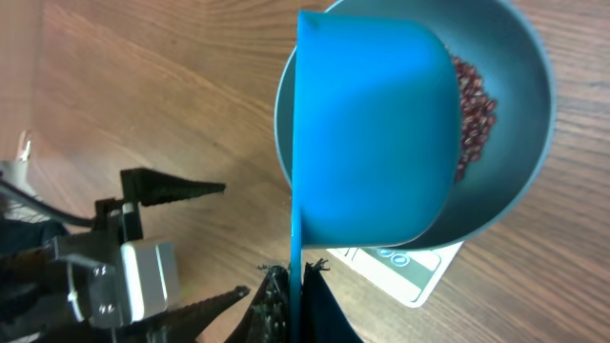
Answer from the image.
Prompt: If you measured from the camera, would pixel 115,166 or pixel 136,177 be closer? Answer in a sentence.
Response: Pretty sure it's pixel 136,177.

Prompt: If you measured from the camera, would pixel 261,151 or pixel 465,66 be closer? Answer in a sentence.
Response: Pretty sure it's pixel 465,66.

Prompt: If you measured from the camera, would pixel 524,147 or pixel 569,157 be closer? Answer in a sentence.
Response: Pretty sure it's pixel 524,147.

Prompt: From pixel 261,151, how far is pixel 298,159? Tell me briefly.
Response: Looks like 29.1 cm.

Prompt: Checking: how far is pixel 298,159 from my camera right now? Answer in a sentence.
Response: It's 8.2 cm away.

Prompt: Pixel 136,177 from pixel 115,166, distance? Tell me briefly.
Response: Roughly 37.3 cm in a straight line.

